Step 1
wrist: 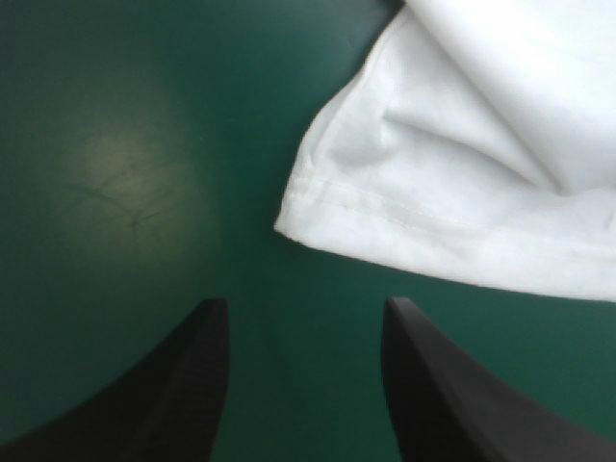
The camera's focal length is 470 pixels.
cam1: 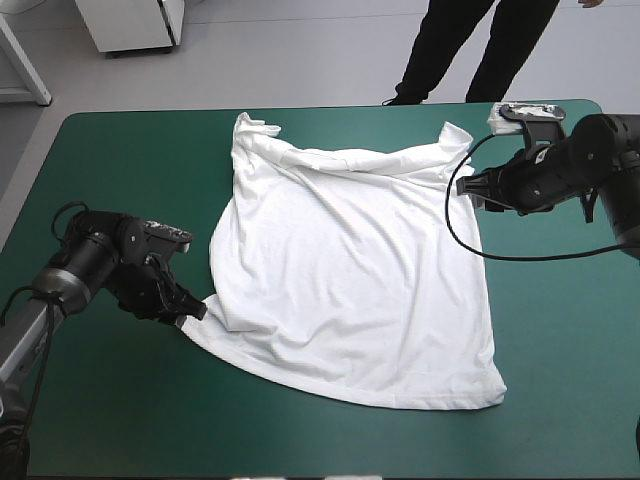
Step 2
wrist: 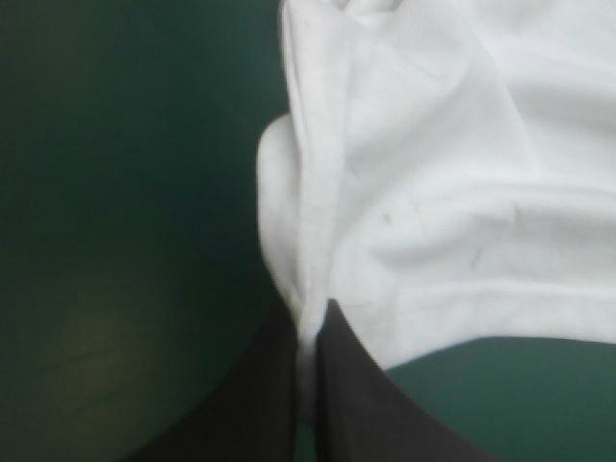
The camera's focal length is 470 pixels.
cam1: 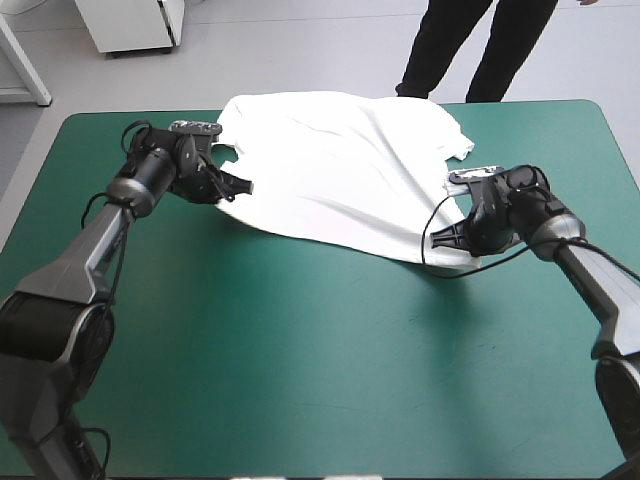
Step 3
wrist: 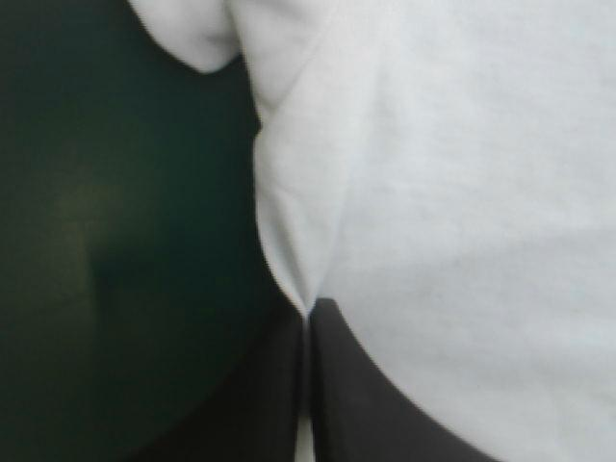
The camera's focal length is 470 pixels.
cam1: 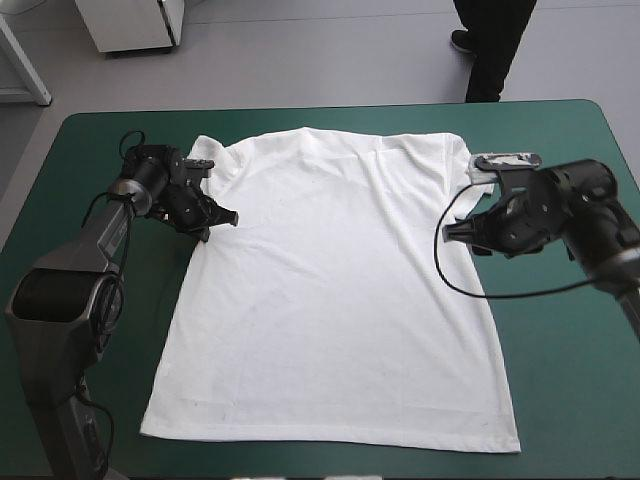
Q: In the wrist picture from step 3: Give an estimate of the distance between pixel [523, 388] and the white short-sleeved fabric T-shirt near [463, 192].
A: Approx. 6 centimetres.
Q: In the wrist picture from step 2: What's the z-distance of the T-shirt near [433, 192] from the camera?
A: Approx. 20 centimetres.
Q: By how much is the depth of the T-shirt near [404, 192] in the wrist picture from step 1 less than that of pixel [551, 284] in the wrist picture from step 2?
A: 4 centimetres.
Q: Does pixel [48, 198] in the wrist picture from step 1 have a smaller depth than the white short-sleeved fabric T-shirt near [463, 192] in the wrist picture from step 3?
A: No.
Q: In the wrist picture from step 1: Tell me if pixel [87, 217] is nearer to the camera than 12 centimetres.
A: No.
